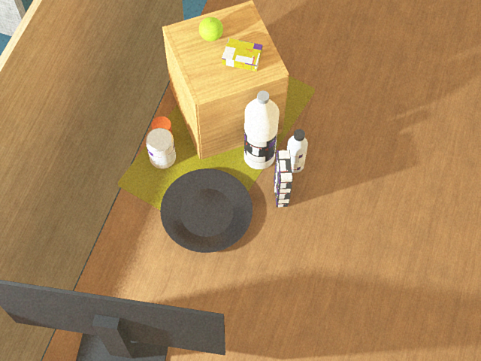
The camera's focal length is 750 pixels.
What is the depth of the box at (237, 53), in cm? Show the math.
Actual span ≈ 9.2 cm
Edge pixels: (224, 50), (259, 58)
Apparent span = sqrt((259 - 224)^2 + (58 - 50)^2) = 36 px
Depth = focal length * actual span / apparent span = 750 * 9.2 / 36 = 191.7 cm
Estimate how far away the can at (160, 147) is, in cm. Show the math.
Actual span ≈ 6.9 cm
Edge pixels: (148, 150), (173, 145)
Apparent span = sqrt((173 - 148)^2 + (150 - 145)^2) = 25 px
Depth = focal length * actual span / apparent span = 750 * 6.9 / 25 = 207.0 cm
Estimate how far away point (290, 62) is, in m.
2.29
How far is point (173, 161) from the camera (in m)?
2.12
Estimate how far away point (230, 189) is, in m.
2.08
